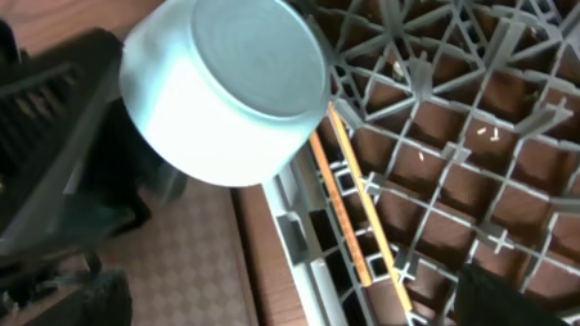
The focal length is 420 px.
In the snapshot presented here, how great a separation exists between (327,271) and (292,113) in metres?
0.114

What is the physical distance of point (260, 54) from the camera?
0.215 meters

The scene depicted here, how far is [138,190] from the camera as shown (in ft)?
0.761

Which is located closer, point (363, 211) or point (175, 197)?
point (175, 197)

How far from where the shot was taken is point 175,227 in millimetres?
378

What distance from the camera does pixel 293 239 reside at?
24.8 cm

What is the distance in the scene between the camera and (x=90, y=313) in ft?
0.239

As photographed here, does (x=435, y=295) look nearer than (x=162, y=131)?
No

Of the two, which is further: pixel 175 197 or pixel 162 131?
pixel 175 197

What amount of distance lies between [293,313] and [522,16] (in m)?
0.281

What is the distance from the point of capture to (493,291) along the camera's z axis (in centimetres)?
8.2

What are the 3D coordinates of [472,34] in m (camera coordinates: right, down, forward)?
(0.136, -0.097, 0.306)

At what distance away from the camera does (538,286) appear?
0.931ft

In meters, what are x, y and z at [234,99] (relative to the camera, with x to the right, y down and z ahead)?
(-0.026, -0.031, 0.199)

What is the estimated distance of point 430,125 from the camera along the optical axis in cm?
31.6

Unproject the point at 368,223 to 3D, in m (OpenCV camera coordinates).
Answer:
(0.060, 0.046, 0.318)

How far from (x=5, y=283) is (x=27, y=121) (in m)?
0.077

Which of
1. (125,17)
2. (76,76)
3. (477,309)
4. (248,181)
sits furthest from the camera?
(125,17)

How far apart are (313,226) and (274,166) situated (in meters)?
0.085

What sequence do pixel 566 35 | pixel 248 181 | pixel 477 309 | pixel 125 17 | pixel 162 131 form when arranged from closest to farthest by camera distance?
pixel 477 309 → pixel 162 131 → pixel 248 181 → pixel 566 35 → pixel 125 17

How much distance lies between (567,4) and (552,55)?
0.039 meters

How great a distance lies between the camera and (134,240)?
390 mm

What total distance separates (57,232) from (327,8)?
26.6cm
